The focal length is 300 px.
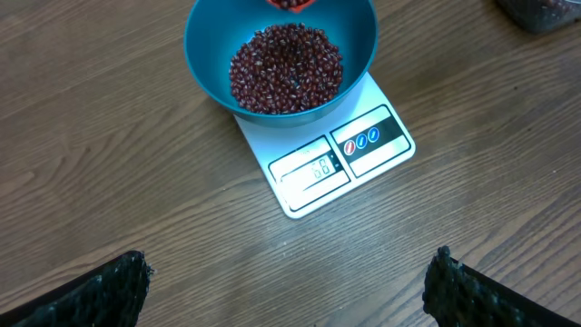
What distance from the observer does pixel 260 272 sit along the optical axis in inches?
11.55

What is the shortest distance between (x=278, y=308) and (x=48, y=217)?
274 millimetres

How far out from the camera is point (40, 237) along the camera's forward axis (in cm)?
32.0

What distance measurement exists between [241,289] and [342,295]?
3.87 inches

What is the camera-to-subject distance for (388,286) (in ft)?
0.924

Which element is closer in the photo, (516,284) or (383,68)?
(516,284)

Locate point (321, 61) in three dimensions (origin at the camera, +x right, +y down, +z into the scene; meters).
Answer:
(0.031, -0.105, 0.302)

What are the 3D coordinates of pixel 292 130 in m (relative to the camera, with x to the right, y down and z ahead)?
(0.001, -0.035, 0.310)

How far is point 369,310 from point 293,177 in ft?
0.476

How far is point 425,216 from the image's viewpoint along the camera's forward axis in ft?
0.975

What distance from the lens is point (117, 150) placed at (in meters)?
0.344

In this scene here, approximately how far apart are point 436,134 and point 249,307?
26.5cm

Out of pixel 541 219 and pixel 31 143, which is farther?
pixel 31 143

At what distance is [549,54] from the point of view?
13.34 inches

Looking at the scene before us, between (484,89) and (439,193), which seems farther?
(484,89)

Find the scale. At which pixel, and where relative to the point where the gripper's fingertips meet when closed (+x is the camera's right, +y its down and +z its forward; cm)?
(364,155), offset (7.6, -4.2, 20.8)

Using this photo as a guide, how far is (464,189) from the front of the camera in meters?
0.302

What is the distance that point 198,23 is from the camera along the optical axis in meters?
0.266
